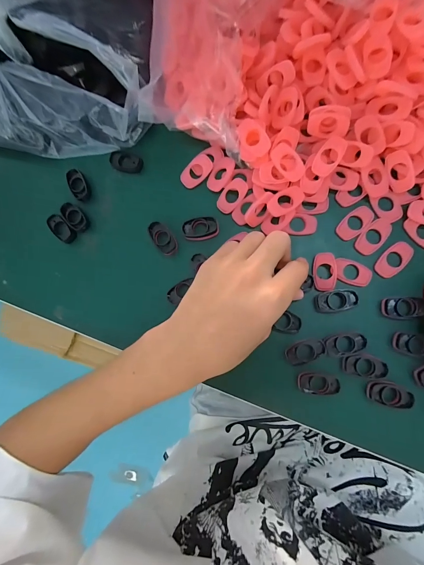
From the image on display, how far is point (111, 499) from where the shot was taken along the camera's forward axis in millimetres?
408

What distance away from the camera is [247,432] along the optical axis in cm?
34.5

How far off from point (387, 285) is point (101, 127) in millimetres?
286

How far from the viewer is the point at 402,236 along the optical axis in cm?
23.4

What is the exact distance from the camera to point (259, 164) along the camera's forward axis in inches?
9.27

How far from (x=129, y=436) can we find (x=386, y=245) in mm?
440

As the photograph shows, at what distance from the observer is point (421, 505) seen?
320 millimetres

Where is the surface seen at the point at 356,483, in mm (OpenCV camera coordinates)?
(169, 236, 327)

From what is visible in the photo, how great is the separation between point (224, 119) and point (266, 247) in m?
0.117

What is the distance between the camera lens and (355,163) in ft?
0.764

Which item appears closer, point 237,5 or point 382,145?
point 382,145

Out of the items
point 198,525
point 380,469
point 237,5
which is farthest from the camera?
point 380,469

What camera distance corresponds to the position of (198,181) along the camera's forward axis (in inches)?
10.29

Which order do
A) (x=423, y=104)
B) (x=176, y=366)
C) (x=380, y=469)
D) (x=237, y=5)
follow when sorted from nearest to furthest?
(x=176, y=366)
(x=423, y=104)
(x=237, y=5)
(x=380, y=469)

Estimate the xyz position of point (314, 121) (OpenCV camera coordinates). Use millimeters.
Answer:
(85, -134, 232)

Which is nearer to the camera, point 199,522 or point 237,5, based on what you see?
point 237,5

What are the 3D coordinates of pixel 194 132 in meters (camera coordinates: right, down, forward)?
(-0.016, -0.139, 0.260)

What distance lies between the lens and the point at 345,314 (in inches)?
9.45

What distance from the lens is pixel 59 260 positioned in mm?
282

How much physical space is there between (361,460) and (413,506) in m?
0.067

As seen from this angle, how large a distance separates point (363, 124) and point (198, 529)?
1.296 ft

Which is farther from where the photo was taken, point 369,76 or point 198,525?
point 198,525

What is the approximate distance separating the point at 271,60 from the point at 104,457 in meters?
0.519
